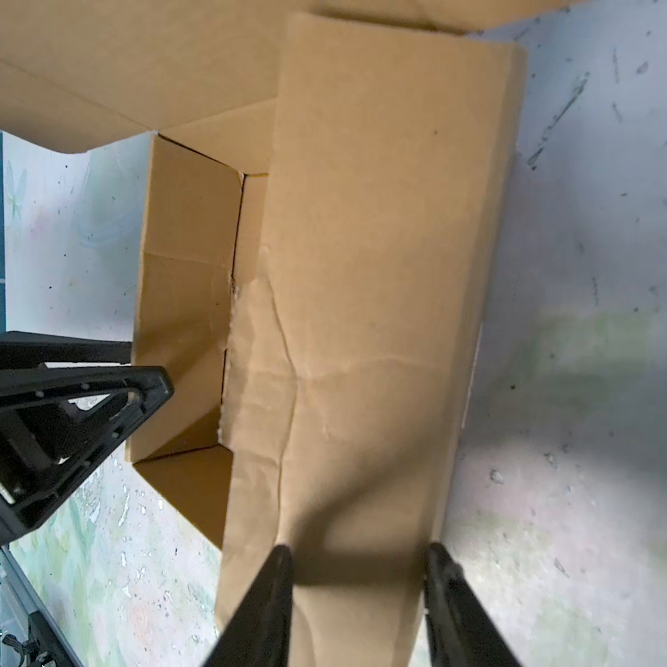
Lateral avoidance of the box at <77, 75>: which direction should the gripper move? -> Right
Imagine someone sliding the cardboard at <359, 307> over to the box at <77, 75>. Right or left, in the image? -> Left
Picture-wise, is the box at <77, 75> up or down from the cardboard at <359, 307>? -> Up
